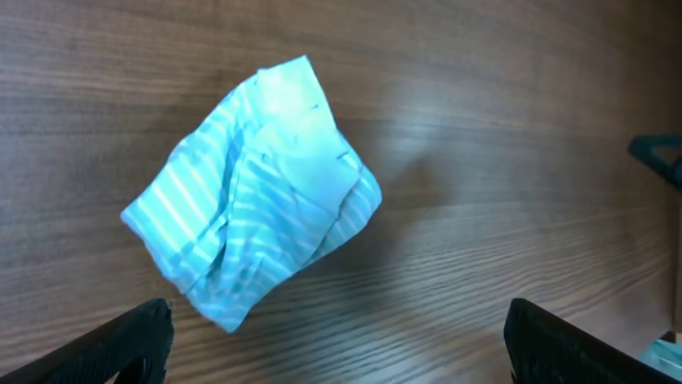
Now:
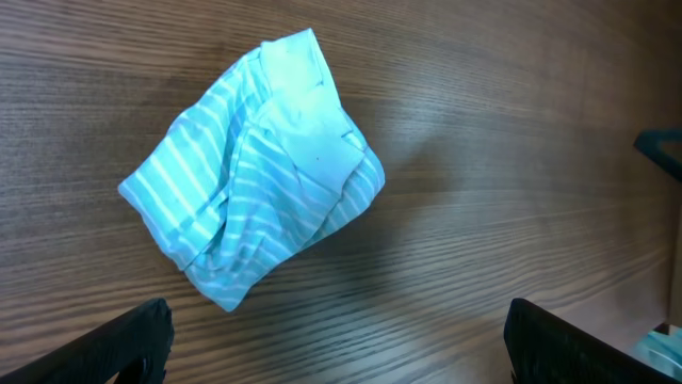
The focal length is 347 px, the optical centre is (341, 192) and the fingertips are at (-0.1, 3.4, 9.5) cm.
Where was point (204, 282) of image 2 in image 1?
[205, 304]
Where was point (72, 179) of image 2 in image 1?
[77, 207]
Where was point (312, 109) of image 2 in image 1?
[308, 132]
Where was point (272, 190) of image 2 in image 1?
[270, 212]
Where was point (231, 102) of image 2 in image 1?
[230, 128]
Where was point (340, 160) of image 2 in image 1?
[337, 181]
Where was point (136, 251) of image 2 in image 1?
[139, 275]
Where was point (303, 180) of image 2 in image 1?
[300, 202]
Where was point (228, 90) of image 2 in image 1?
[226, 116]
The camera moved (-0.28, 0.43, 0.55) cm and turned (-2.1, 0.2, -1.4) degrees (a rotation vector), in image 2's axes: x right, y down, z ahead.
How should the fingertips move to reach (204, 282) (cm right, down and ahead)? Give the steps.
Same point in image 1: (205, 304)
Lens distortion: small
Without the rotation = (205, 304) rotated by (2.1, -0.2, 1.4) degrees = (203, 287)
Parallax in y = 287 - 282 = 5 px, too small to triangulate
Depth by eye ≈ 19.6 cm
Right of the camera = (x - centre x) · depth / focal length = (204 - 341) · 19.6 / 347 = -7.7 cm
Down from the camera = (y - centre y) · depth / focal length = (282 - 192) · 19.6 / 347 = 5.1 cm
From the fingertips = (right, down, depth) - fingertips = (-7.7, 5.1, 19.6) - (-0.1, 3.4, 9.5) = (-7.6, 1.7, 10.1) cm
Between the fingers? no
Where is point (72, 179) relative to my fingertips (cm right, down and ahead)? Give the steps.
Same point in image 1: (77, 207)
Lens distortion: small
Without the rotation = (77, 207) rotated by (2.1, -0.2, 1.4) degrees = (75, 188)
Parallax in y = 188 - 179 = 9 px, too small to triangulate
Depth by eye ≈ 18.0 cm
Right of the camera = (x - centre x) · depth / focal length = (72 - 341) · 18.0 / 347 = -14.0 cm
Down from the camera = (y - centre y) · depth / focal length = (179 - 192) · 18.0 / 347 = -0.7 cm
From the fingertips = (right, down, depth) - fingertips = (-14.0, -0.7, 18.0) - (-0.1, 3.4, 9.5) = (-13.9, -4.1, 8.5) cm
Between the fingers? no
